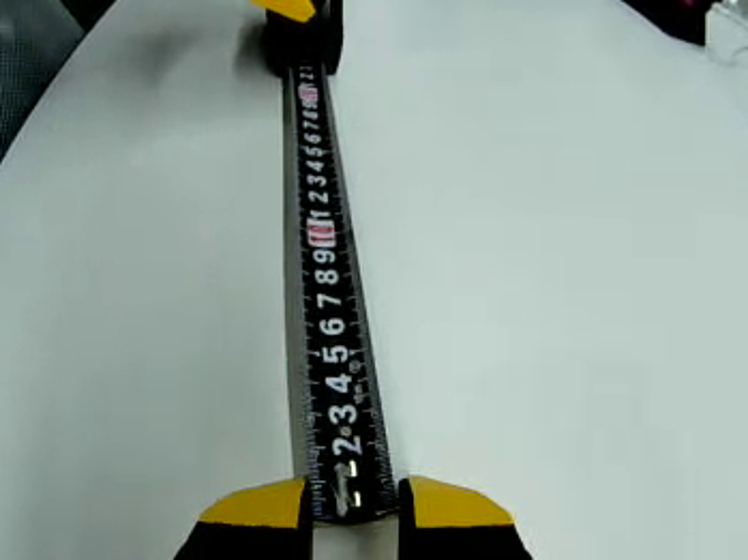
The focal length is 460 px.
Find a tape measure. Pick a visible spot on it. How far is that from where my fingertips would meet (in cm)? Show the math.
Where the fingertips would meet: pixel (369, 461), depth ~ 12.5 cm
Tape measure: pixel (331, 335), depth ~ 14.6 cm
Forward = object depth - fingertip depth = 14.6 - 12.5 = 2.1 cm
Right of the fingertips ~ -1.2 cm
Down from the fingertips ~ -3.5 cm
Straight-line distance = sqrt(forward**2 + right**2 + down**2) = sqrt(2.1**2 + (-1.2)**2 + (-3.5)**2) = 4.3 cm
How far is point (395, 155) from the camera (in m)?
0.206
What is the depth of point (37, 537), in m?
0.104
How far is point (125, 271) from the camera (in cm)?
16.6
